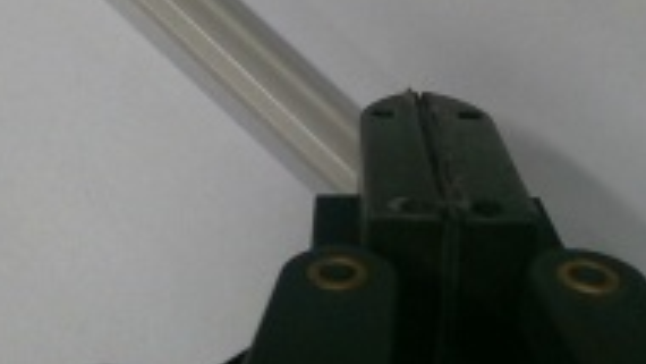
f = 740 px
Is the spot at pixel 617,199 nearer the camera than the spot at pixel 627,311, or is it the reverse?

Looks like the spot at pixel 627,311.

Is it the spot at pixel 481,137 or the spot at pixel 76,39 that's closer to the camera?

The spot at pixel 481,137 is closer.

Based on this photo, what's the distance between the spot at pixel 627,311 and the spot at pixel 617,199 (cm)?

~5 cm

Report the depth value at the spot at pixel 198,28. In cm, please.

It's 12 cm away.

